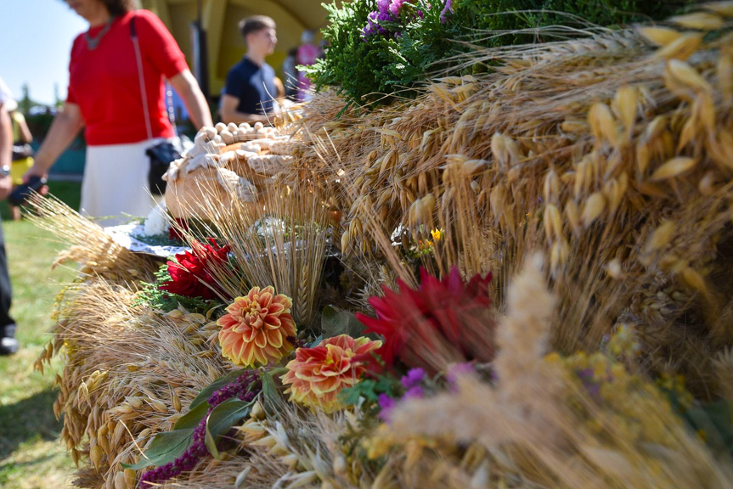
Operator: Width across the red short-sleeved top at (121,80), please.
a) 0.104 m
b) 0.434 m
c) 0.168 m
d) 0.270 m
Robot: b) 0.434 m
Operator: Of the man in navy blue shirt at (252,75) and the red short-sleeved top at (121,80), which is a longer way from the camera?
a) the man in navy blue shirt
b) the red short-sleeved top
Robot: a) the man in navy blue shirt
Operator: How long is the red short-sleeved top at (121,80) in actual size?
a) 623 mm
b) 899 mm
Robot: a) 623 mm
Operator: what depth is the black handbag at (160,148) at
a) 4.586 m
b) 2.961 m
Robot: b) 2.961 m
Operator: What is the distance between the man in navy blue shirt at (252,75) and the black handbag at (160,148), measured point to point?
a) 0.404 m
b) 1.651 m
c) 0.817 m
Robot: b) 1.651 m
